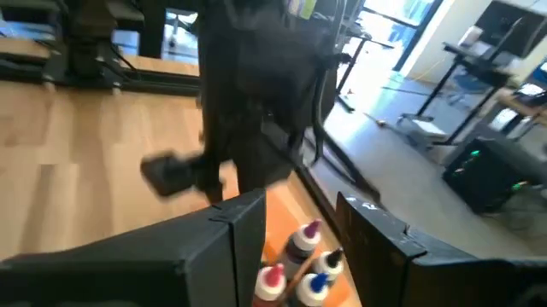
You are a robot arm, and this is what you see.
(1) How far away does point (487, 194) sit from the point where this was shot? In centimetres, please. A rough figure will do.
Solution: 223 centimetres
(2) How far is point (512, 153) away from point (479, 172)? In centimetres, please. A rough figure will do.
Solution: 27 centimetres
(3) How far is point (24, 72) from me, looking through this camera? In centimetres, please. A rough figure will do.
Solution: 48 centimetres
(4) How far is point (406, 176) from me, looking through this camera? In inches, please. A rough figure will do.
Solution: 93 inches
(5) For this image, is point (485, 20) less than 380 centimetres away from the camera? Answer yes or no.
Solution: yes
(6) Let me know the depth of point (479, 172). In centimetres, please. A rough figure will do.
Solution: 230 centimetres
